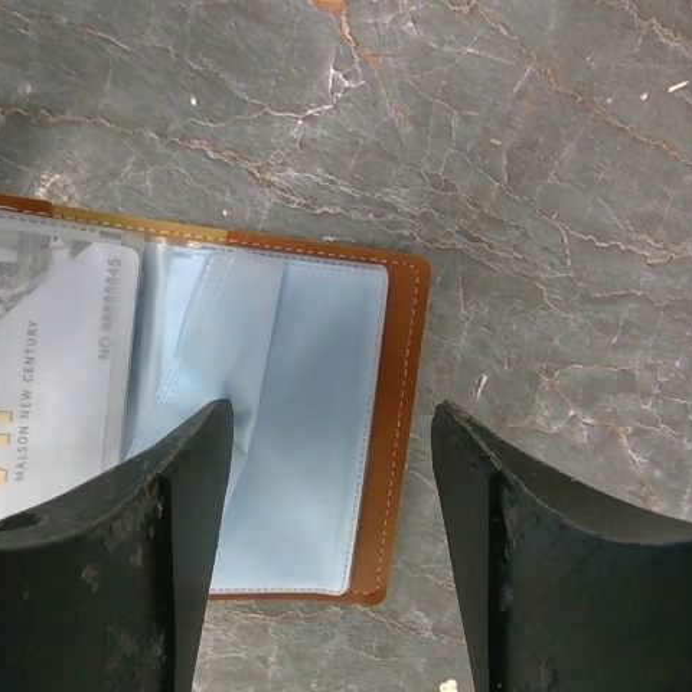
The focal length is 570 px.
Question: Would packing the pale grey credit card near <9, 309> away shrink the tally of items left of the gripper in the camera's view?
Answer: Yes.

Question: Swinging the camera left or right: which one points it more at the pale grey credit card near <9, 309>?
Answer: Left.

